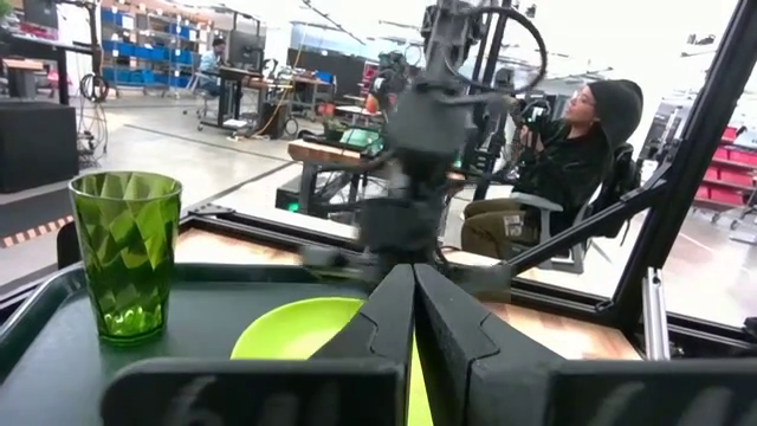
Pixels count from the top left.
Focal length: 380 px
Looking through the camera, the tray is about 34.0 cm away.
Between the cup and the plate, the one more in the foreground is the cup.
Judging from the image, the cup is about 17.3 cm long.
